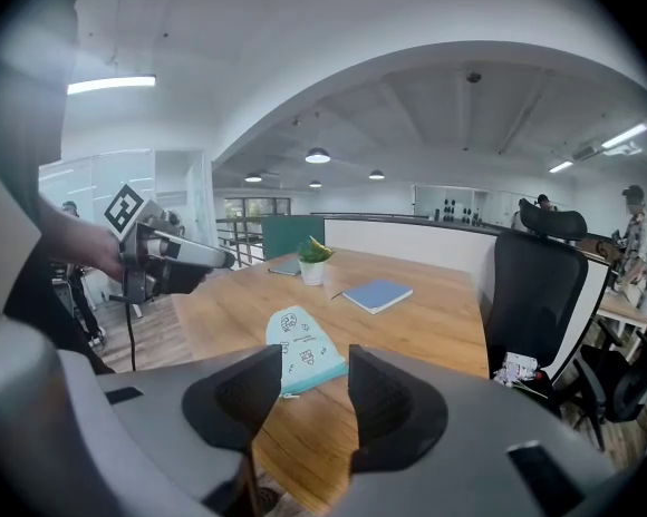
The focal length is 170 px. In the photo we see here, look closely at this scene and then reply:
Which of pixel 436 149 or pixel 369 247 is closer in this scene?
pixel 369 247

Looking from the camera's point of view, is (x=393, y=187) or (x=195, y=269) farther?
(x=393, y=187)

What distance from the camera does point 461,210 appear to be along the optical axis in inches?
178.76

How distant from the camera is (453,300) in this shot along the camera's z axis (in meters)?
0.496

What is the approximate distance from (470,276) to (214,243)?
12.030 ft

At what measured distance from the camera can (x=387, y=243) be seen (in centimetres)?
97.3

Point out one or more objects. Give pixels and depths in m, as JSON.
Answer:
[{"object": "pouch", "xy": [306, 349], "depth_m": 0.296}]

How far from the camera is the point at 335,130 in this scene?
369.5 centimetres

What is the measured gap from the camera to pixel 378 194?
561.0 centimetres

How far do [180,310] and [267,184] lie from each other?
17.701ft

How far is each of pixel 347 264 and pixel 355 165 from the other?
5468 millimetres

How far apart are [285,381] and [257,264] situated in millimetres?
733

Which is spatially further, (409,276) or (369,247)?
(369,247)

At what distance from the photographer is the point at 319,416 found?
19.5 centimetres

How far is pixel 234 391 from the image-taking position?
0.060 meters

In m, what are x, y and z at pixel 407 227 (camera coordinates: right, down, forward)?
(0.466, -0.171, 0.878)

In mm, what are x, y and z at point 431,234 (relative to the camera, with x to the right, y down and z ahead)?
(568, -128, 806)

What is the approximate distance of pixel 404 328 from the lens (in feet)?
1.275
